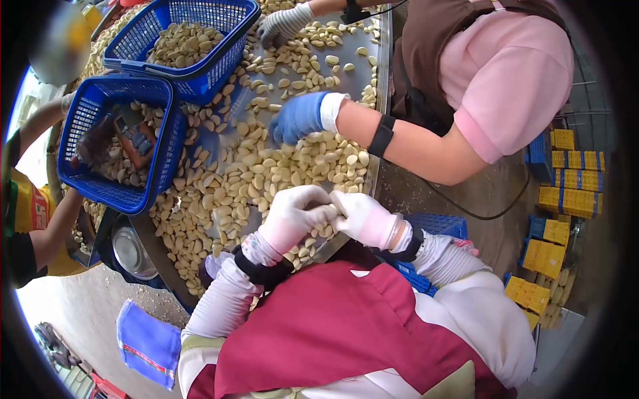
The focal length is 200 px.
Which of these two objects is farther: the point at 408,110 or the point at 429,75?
the point at 408,110

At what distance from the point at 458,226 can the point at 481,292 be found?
3.156 ft

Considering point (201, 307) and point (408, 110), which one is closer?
point (201, 307)

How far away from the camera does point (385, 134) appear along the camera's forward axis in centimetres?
26.5

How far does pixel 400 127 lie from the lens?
25.9 centimetres

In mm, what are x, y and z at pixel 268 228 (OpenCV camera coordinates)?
(-67, 47, 301)

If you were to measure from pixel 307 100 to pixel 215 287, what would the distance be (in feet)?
1.13

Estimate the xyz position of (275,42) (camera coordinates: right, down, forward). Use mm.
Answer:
(-94, -386, 394)

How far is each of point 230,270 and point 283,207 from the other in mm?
129

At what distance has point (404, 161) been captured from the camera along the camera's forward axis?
276 millimetres

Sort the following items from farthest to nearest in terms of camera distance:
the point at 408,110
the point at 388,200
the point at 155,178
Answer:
the point at 388,200 → the point at 408,110 → the point at 155,178

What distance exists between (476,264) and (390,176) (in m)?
1.14

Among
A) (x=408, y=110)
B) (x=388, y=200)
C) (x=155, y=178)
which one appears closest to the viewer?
(x=155, y=178)

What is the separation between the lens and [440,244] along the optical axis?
0.28 meters

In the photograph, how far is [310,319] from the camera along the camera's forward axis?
16.6 centimetres

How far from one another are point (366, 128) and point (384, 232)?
15.9cm

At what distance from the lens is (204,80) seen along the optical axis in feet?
0.92

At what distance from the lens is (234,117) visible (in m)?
0.41

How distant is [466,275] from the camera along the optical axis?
251 millimetres

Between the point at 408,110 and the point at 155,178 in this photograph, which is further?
the point at 408,110

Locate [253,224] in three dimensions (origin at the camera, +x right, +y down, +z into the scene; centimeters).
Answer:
(-13.6, 6.0, 44.6)

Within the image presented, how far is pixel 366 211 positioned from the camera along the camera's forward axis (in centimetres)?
30.0

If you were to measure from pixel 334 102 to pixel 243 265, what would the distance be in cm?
28.4
